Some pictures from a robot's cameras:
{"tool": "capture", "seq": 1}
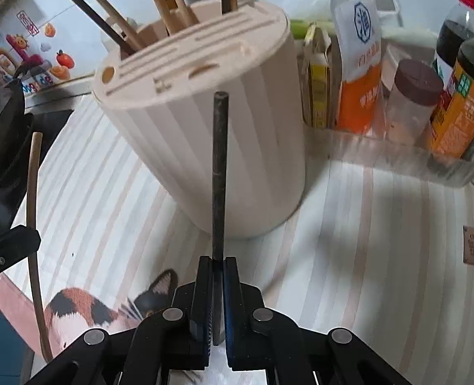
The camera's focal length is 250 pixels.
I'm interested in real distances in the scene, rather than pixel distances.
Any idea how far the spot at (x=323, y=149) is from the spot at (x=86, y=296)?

40.6 centimetres.

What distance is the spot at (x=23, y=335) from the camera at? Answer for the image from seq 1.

29.6 centimetres.

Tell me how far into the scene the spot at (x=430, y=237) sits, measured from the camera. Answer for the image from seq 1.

25.4 centimetres.

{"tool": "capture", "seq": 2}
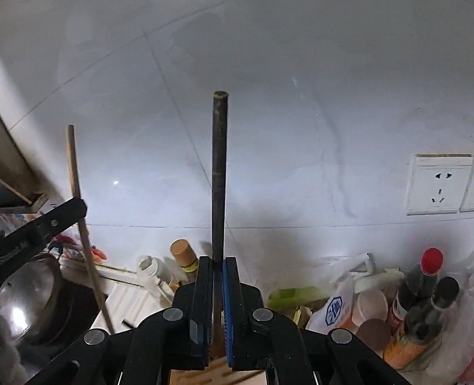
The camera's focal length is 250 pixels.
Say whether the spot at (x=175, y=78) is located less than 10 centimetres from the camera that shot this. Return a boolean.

False

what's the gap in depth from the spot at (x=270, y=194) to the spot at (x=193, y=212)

5.9 centimetres.

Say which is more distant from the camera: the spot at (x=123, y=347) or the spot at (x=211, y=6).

The spot at (x=211, y=6).

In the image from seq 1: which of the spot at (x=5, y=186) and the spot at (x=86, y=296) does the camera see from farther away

The spot at (x=5, y=186).

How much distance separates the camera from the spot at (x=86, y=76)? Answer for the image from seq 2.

25.5 centimetres.

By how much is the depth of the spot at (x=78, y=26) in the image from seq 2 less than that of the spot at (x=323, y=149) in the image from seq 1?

12.4 centimetres.

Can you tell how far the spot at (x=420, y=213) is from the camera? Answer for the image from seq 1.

27.1 centimetres.

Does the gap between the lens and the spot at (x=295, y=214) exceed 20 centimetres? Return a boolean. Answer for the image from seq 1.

True

